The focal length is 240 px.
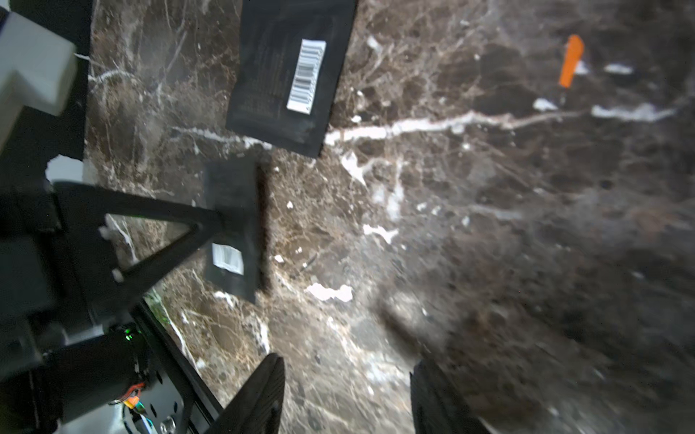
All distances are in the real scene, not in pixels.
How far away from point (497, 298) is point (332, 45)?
5.39 inches

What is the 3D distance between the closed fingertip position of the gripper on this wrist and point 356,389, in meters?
0.050

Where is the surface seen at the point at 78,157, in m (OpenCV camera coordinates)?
(-0.422, -0.096, 0.386)

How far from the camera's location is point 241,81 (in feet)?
0.540

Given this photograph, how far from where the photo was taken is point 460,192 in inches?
3.98

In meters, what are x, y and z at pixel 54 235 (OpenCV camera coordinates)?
(-0.124, 0.006, 0.104)

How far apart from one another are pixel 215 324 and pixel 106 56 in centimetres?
35.1

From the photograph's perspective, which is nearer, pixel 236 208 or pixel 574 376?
pixel 574 376

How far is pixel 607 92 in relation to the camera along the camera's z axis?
0.078m

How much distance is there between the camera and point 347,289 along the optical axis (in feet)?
0.433

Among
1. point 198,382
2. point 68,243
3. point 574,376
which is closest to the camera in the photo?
point 574,376

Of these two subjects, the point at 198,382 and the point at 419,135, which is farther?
the point at 198,382

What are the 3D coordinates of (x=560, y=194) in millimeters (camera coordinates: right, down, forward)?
(76, -9, 85)

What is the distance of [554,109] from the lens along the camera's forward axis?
8.5cm

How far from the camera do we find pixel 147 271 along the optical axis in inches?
5.24

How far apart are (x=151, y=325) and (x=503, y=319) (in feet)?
1.045

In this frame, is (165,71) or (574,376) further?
(165,71)

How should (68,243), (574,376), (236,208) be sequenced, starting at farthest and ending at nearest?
1. (236,208)
2. (68,243)
3. (574,376)

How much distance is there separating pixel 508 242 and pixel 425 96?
0.066m

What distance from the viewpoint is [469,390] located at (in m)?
0.103

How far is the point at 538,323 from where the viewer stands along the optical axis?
9.0 centimetres

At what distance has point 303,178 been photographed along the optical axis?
0.145 m

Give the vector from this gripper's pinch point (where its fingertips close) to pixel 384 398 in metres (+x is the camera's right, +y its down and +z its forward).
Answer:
(0.020, 0.033, 0.028)

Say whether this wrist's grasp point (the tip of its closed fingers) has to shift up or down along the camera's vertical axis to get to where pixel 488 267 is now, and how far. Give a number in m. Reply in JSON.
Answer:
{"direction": "up", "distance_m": 0.033}

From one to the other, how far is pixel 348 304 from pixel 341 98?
10.3 cm

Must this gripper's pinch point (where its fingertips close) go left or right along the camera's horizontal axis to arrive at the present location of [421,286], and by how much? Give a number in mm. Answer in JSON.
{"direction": "right", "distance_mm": 35}

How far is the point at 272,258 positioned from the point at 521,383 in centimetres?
13.9
